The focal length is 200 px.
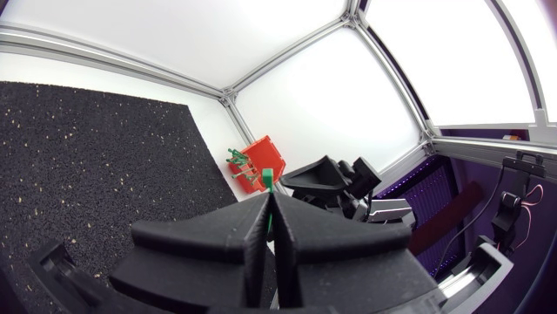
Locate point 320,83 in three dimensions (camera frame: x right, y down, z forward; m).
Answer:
(0.230, -0.269, 0.854)

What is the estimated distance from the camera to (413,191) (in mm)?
2171

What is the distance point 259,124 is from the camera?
0.933m

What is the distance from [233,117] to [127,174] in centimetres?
68.6

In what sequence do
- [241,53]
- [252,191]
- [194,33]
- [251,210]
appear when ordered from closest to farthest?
[251,210] < [194,33] < [252,191] < [241,53]

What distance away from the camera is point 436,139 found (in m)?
0.631

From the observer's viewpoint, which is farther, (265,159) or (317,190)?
(265,159)

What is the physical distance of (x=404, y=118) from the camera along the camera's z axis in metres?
0.768

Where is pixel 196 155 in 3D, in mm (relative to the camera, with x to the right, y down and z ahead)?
(-193, 35, 490)

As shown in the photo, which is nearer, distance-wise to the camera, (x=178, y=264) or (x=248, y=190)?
(x=178, y=264)

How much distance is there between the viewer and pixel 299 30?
0.758 metres

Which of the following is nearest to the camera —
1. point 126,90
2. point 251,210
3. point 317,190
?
point 251,210

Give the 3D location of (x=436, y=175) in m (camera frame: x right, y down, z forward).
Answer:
(2.394, 0.480, 2.070)

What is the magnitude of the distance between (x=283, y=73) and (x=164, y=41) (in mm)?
579

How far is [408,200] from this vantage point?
219.4 cm

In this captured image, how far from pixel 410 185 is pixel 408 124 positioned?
203.6 cm

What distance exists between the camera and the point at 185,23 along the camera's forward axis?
417mm

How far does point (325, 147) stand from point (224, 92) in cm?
53.8

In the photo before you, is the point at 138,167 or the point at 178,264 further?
the point at 138,167

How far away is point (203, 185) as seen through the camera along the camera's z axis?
0.447 metres

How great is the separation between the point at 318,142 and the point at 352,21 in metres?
0.617

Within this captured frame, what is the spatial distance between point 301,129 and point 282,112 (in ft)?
0.392

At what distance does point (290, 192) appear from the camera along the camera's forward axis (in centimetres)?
90.6
